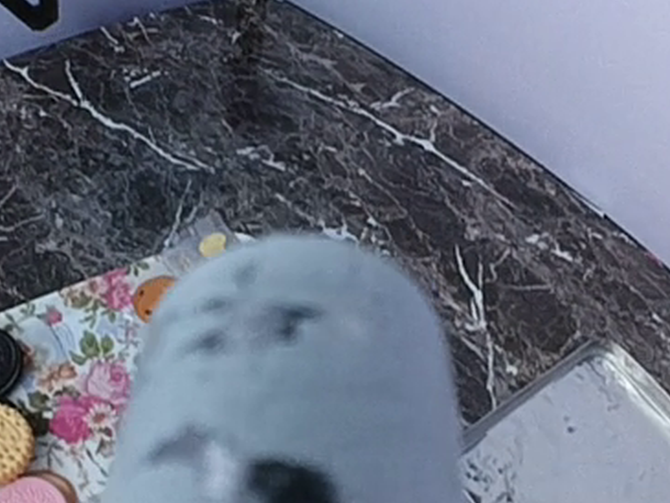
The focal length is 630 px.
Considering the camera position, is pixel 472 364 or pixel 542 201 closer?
pixel 472 364

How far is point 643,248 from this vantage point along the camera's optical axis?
0.567m

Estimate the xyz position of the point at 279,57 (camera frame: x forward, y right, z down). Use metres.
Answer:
(0.646, -0.055, -0.206)

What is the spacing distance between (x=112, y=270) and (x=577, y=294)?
348 millimetres

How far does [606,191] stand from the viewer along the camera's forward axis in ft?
1.902

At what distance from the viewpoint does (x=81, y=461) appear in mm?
304

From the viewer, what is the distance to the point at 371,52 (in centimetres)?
73.4

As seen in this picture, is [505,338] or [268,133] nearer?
[505,338]

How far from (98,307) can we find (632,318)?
403 millimetres

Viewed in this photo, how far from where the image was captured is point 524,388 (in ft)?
1.299

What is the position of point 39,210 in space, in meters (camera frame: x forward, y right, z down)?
(0.434, -0.219, -0.034)

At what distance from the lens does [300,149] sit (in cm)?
53.7

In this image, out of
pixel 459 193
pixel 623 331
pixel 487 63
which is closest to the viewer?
pixel 623 331

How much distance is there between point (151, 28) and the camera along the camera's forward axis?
0.657 meters

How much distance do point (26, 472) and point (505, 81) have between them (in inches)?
21.80

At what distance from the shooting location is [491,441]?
365 mm

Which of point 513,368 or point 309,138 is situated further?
point 309,138

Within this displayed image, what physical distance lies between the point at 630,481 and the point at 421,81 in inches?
19.19

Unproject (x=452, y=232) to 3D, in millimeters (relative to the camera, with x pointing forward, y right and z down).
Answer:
(496, 93, -16)

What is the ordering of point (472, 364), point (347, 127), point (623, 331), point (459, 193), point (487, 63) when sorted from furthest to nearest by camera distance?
point (487, 63) > point (347, 127) > point (459, 193) > point (623, 331) > point (472, 364)

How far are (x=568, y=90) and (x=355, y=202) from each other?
25.1cm

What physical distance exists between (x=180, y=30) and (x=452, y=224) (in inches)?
15.00

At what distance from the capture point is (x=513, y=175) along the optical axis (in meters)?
0.570
